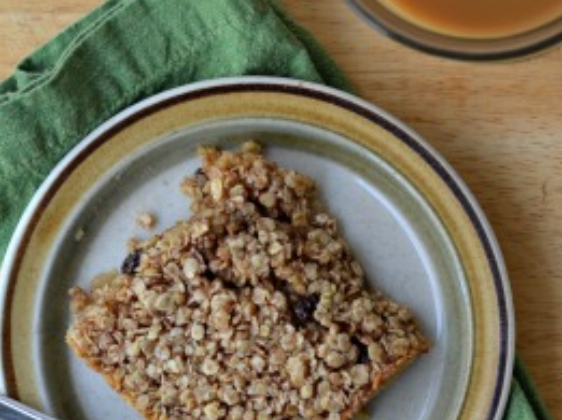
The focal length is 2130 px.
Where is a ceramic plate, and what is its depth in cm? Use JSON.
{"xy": [395, 259], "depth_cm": 72.0}
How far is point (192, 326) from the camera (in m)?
0.705
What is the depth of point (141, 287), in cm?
70.5
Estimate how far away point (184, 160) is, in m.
0.720
